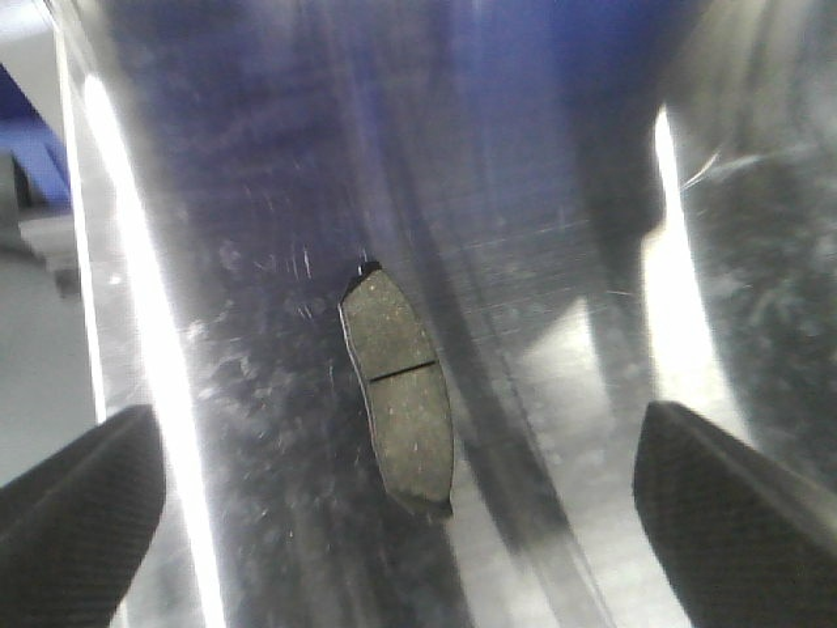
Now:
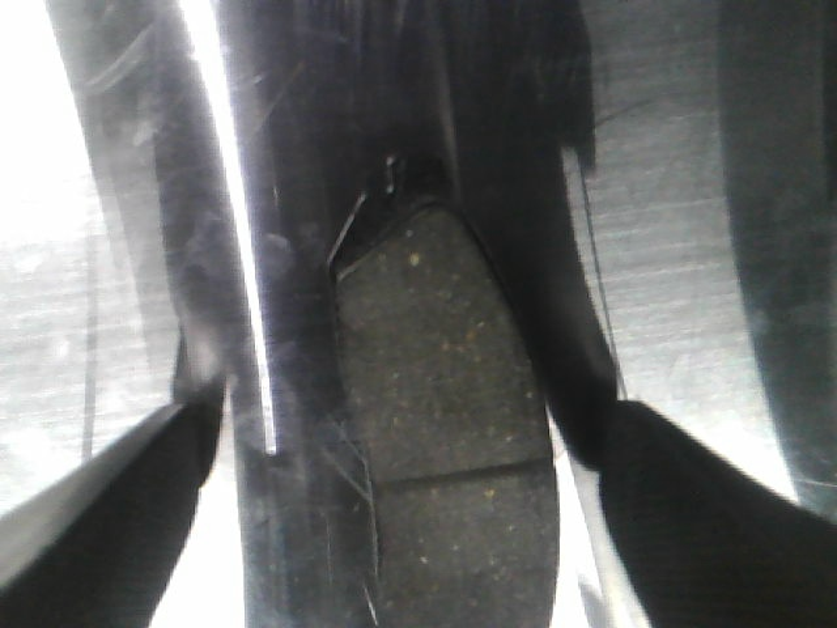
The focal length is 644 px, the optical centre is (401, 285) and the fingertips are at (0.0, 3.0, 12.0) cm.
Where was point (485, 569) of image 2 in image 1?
[418, 412]
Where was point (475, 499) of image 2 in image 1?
[409, 381]
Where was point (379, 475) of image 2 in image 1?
[368, 375]
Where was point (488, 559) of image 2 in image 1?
[418, 407]
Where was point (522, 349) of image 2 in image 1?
[417, 313]
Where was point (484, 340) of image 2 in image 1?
[402, 314]
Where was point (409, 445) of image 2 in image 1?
[379, 360]
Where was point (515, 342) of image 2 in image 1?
[414, 310]
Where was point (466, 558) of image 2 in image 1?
[409, 408]
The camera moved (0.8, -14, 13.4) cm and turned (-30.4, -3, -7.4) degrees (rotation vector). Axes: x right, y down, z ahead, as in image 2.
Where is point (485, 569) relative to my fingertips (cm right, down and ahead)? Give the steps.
Same point in image 1: (418, 412)
Lens distortion: small
Without the rotation = (418, 412) rotated by (30.4, 3, 7.4) degrees = (460, 65)
Disparity in y = 65 - 569 = -504 px
Pixels from centre = 65 - 285 = -220 px
Depth = (focal length × move down - pixels from centre × move ahead) / disparity = (644 × (-14) - (-220) × 13.4) / (-504) = (-9016 - (-2948)) / (-504) = -6068 / (-504) = 12.0 cm
Right of the camera = (x - centre x) × depth / focal length = (485 - 401) × 12.0 / 644 = 1.6 cm
Down from the camera = (y - centre y) × depth / focal length = (569 - 285) × 12.0 / 644 = 5.3 cm
Offset = (right, down, depth) - fingertips = (1.6, 5.3, 12.0) - (0.0, 3.0, 12.0) = (1.6, 2.3, 0.0) cm
Would closing now pinch that exact spot? no
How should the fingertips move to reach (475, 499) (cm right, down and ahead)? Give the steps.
Same point in image 1: (409, 381)
Lens distortion: small
Without the rotation = (409, 381) rotated by (30.4, 3, 7.4) degrees = (455, 29)
Disparity in y = 29 - 499 = -470 px
Pixels from centre = 29 - 285 = -256 px
Depth = (focal length × move down - pixels from centre × move ahead) / disparity = (644 × (-14) - (-256) × 13.4) / (-470) = (-9016 - (-3430.4)) / (-470) = -5585.6 / (-470) = 11.9 cm
Right of the camera = (x - centre x) × depth / focal length = (475 - 401) × 11.9 / 644 = 1.4 cm
Down from the camera = (y - centre y) × depth / focal length = (499 - 285) × 11.9 / 644 = 4.0 cm
Offset = (right, down, depth) - fingertips = (1.4, 4.0, 11.9) - (0.0, 3.0, 12.0) = (1.4, 1.0, -0.1) cm
Would closing now pinch that exact spot? yes
